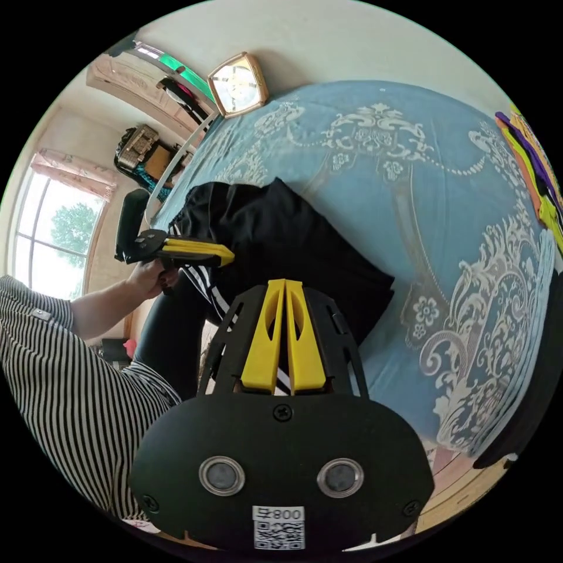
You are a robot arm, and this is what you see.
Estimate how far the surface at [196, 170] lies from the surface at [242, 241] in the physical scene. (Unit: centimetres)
Around 58.4 centimetres
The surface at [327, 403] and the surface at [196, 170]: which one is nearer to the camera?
The surface at [327, 403]
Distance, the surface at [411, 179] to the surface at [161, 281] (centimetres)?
Around 44.3 centimetres
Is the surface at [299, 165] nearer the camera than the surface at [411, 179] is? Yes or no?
No
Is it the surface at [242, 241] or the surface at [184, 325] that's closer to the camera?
The surface at [242, 241]
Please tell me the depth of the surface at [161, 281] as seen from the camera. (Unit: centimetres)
Around 23.0 centimetres
